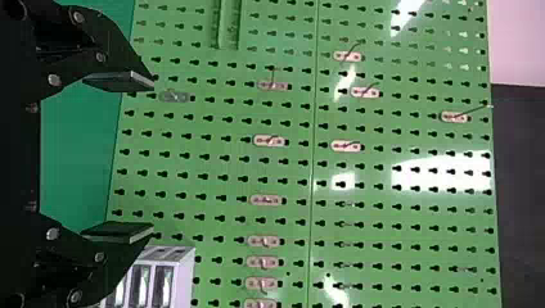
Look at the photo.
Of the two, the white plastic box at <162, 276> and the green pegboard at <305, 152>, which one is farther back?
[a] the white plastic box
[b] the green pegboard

b

